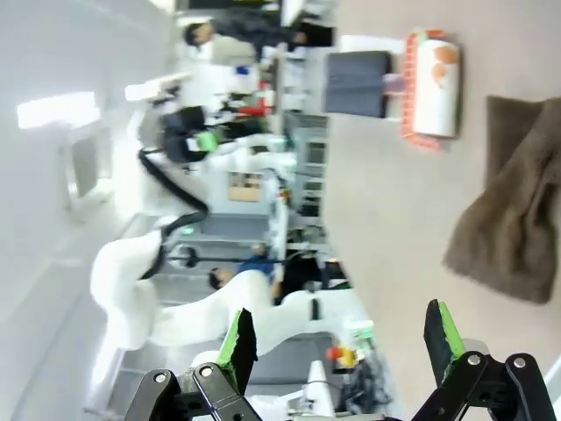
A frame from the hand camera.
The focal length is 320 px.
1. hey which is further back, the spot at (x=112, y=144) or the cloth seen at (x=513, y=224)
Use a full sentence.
Ranking the spot at (x=112, y=144) and the cloth seen at (x=513, y=224) by depth, the farther comes out as the spot at (x=112, y=144).
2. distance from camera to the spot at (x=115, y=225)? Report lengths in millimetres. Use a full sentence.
The spot at (x=115, y=225) has a depth from the camera of 3243 mm.
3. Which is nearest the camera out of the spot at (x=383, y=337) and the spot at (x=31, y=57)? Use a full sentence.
Looking at the spot at (x=383, y=337) and the spot at (x=31, y=57), what sits nearer the lens is the spot at (x=383, y=337).
